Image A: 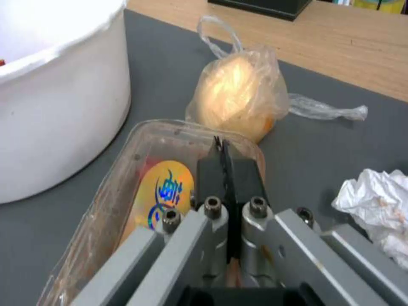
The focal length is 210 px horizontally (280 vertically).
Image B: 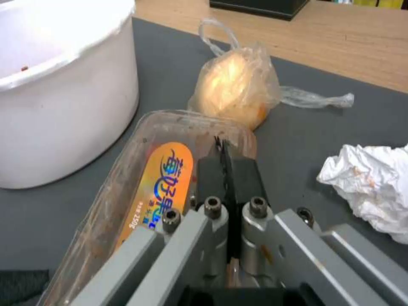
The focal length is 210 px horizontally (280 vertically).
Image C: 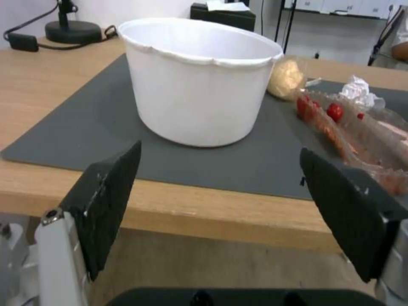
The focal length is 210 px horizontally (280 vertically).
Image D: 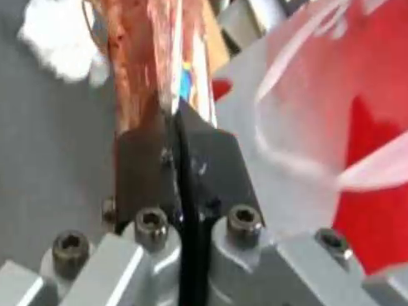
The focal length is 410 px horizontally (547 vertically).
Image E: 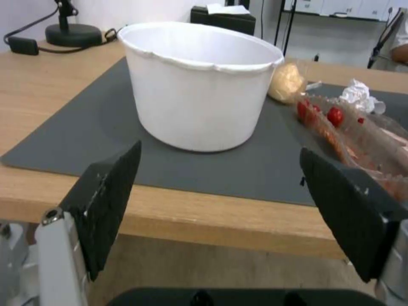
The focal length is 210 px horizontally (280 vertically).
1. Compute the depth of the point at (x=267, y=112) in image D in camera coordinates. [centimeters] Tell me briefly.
34.9 cm.
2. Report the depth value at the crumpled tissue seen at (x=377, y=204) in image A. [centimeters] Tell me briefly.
It's roughly 12.8 cm from the lens.
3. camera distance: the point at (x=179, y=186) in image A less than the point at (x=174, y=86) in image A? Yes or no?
yes
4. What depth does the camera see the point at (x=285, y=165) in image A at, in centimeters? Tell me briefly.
Estimated at 18.9 cm.
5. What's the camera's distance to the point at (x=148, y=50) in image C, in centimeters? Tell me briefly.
About 21.4 cm from the camera.
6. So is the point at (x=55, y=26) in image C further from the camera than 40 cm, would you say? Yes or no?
yes
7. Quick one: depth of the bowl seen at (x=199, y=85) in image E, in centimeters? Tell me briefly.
22.0 cm.
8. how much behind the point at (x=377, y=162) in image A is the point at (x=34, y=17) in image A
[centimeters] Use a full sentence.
The point at (x=34, y=17) in image A is 8.1 cm farther back.
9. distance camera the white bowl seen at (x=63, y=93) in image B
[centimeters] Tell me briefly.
Its depth is about 17.2 cm.
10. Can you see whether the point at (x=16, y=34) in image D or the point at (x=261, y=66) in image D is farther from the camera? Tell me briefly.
Probably the point at (x=261, y=66) in image D.
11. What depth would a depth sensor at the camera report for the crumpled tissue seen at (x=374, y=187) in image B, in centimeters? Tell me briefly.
Looks like 13.9 cm.
